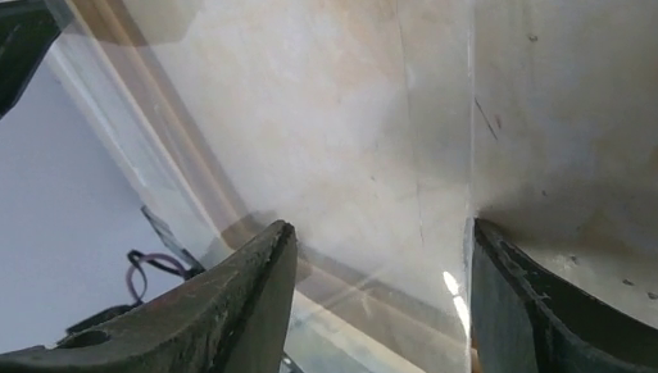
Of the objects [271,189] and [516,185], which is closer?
[516,185]

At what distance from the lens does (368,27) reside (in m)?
0.13

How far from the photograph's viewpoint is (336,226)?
0.762 ft

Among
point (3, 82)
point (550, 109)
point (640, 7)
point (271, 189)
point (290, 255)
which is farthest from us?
point (3, 82)

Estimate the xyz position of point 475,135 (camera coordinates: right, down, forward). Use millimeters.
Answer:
(33, -12, 123)

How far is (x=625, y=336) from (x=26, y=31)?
1.138 ft

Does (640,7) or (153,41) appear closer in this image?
(640,7)

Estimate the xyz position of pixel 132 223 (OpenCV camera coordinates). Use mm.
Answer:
(-289, 54, 870)

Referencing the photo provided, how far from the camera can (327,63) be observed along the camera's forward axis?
158 mm

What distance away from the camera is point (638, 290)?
0.359ft

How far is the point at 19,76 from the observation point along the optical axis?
1.105ft

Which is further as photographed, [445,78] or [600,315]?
[445,78]

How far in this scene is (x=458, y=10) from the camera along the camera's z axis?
10.4cm

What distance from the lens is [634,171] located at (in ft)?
0.30

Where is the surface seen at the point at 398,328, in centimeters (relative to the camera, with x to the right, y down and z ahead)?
(2.9, 5.8, 22.9)

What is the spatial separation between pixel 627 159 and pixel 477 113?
1.37 inches

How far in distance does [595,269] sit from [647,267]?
14mm

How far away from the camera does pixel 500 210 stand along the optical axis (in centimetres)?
13.2

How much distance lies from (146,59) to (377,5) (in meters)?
0.21

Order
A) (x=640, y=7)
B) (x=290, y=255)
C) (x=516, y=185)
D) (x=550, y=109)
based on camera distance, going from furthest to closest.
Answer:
(x=290, y=255) → (x=516, y=185) → (x=550, y=109) → (x=640, y=7)

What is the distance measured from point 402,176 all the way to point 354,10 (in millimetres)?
52

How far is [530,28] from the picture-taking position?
0.304 ft

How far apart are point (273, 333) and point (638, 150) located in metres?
0.08
